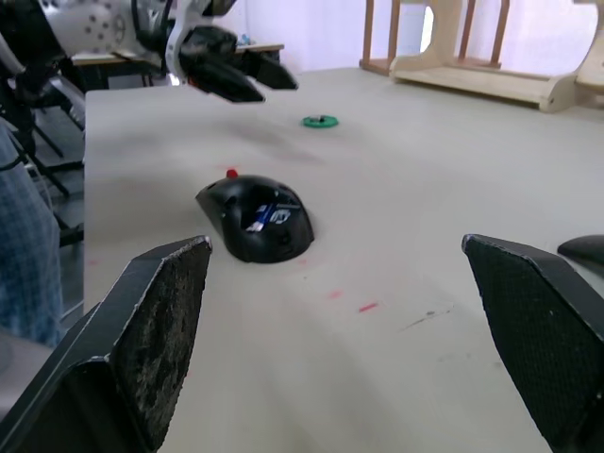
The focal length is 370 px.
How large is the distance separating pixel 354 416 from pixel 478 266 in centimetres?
8.5

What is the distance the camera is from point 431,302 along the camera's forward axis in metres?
0.200

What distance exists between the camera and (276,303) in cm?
20.2

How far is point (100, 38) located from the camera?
0.351m

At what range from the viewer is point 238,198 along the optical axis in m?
0.247

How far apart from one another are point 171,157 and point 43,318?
2.433 ft

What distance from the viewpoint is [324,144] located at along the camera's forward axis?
0.422 m

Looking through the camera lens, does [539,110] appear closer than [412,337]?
No

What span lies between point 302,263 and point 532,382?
168mm

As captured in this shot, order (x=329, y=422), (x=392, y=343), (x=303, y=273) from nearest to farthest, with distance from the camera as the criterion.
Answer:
(x=329, y=422) < (x=392, y=343) < (x=303, y=273)

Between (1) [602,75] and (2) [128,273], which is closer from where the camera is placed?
(2) [128,273]

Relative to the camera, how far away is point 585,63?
533 millimetres

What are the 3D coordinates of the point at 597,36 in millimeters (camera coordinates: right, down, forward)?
(420, -261, 516)

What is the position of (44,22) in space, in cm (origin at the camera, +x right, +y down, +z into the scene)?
(-23.1, -18.0, 33.3)

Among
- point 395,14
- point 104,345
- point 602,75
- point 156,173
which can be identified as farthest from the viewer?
point 395,14

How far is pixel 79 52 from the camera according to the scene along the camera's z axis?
361 millimetres

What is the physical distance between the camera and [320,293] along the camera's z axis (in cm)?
20.9

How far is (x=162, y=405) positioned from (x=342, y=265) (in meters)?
0.171

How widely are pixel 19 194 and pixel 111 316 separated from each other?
906 mm

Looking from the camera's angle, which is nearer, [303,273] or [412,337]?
[412,337]

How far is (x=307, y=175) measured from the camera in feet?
1.142

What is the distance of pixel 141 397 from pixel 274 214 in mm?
180

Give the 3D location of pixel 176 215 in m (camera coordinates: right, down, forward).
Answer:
(-0.095, -0.005, 0.286)
